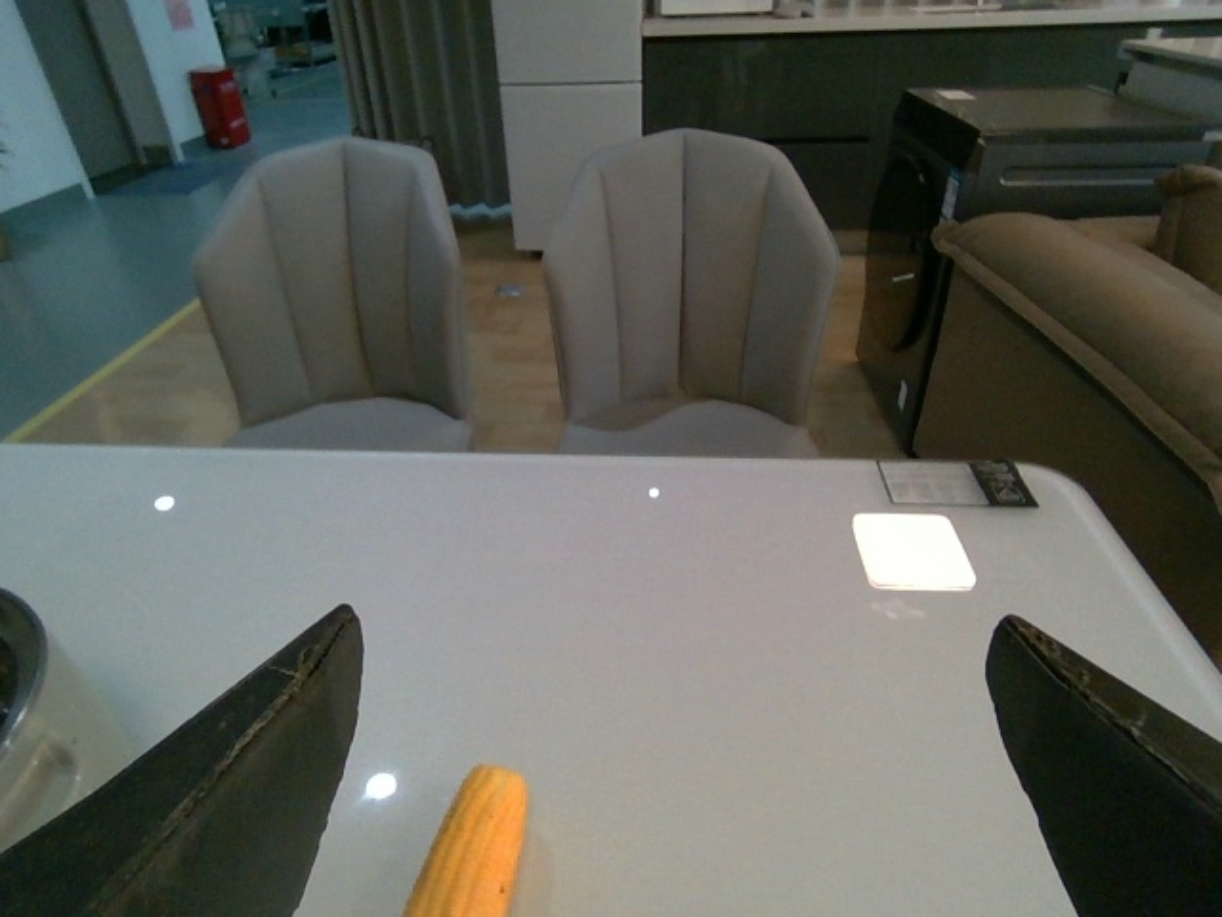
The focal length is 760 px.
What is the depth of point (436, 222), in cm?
117.5
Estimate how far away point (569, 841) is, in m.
0.432
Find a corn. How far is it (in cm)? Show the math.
Position in the image: (472, 843)
Opposite edges: (436, 837), (520, 857)
Apparent size = √((520 − 436)² + (857 − 837)²) = 86 px
True size ≈ 4.4 cm
Distance = focal length × true size / apparent size = 760 × 4.4 / 86 = 38.9 cm
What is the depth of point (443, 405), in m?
1.365
